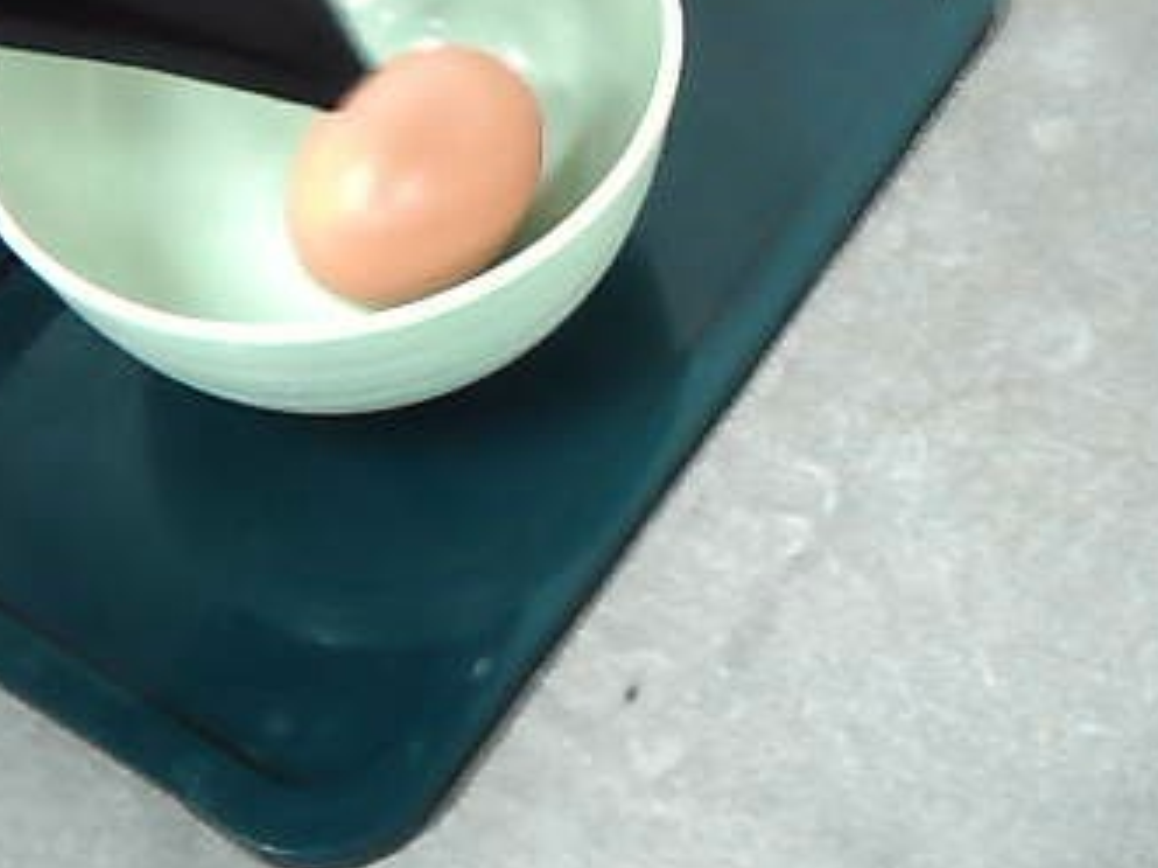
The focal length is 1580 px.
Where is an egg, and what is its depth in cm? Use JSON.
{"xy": [414, 176], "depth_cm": 29.8}
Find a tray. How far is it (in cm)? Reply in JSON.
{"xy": [292, 614], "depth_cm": 30.8}
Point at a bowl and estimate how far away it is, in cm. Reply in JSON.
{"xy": [134, 183], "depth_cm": 32.0}
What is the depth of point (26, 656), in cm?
30.4
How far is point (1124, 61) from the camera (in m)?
0.359
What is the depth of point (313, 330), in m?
0.266
